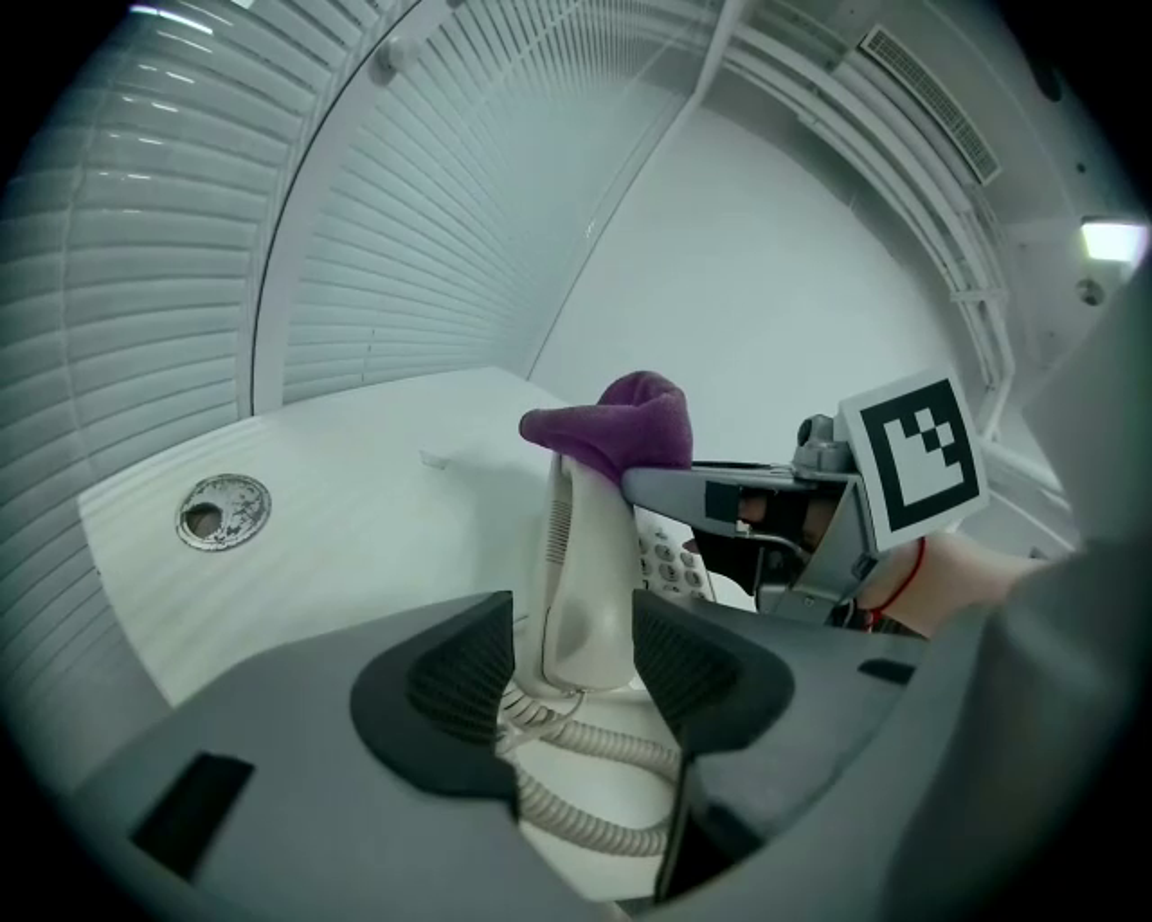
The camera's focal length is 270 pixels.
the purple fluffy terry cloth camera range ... 0.161 m
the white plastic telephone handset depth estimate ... 0.118 m
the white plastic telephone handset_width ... 0.059 m
